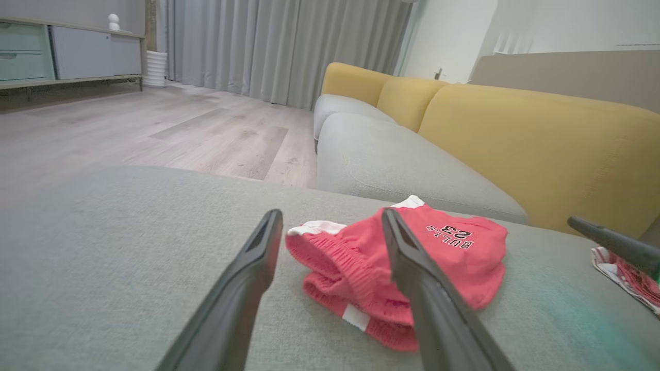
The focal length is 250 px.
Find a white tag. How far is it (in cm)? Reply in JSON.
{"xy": [353, 316], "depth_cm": 20.3}
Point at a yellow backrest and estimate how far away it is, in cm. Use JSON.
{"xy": [562, 148], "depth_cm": 68.1}
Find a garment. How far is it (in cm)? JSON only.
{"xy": [342, 250], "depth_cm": 18.6}
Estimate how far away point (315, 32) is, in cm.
312.3
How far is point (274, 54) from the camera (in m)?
3.199
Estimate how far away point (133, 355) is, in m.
0.149
